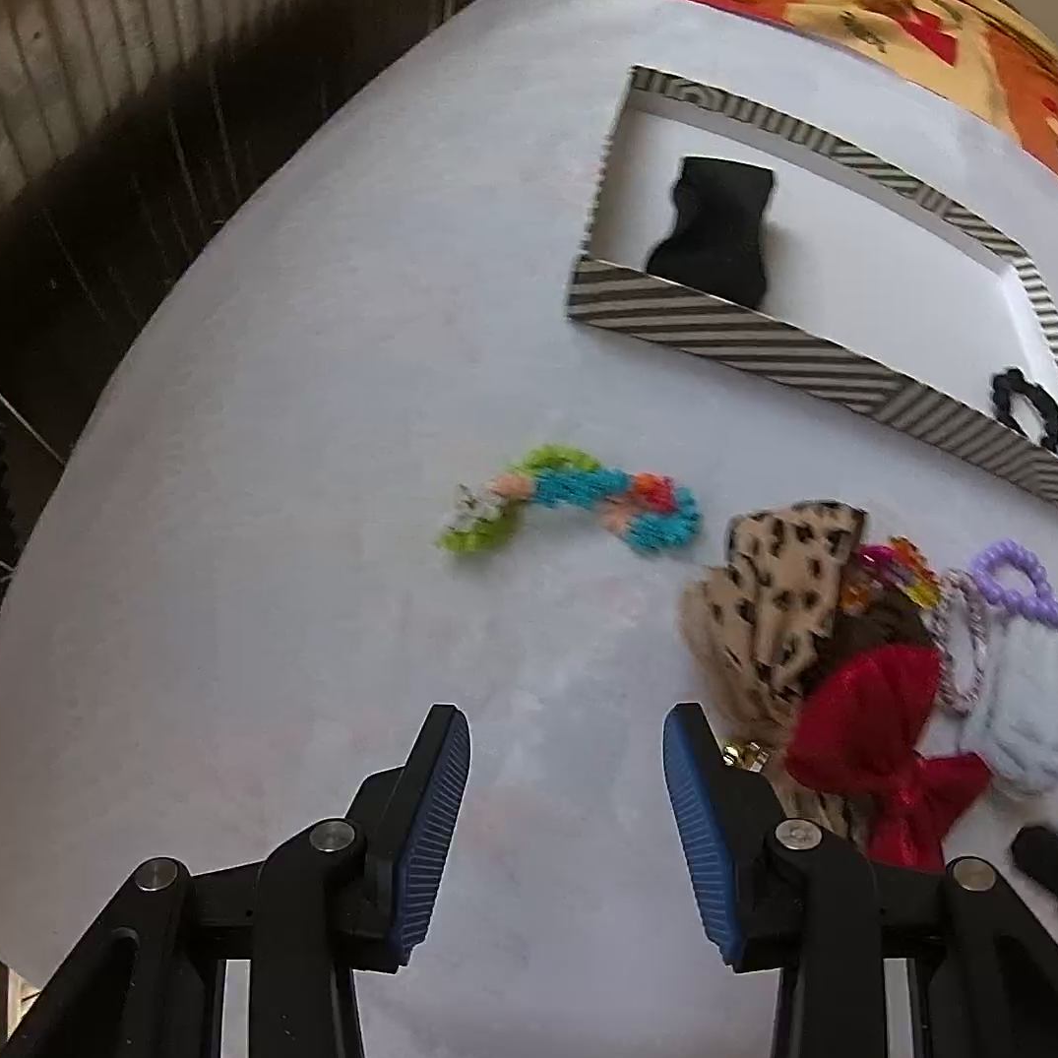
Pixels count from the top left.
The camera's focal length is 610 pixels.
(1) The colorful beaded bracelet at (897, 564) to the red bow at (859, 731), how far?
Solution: about 7.4 cm
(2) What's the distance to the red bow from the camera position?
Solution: about 16.5 cm
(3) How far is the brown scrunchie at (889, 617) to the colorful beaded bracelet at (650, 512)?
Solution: about 9.9 cm
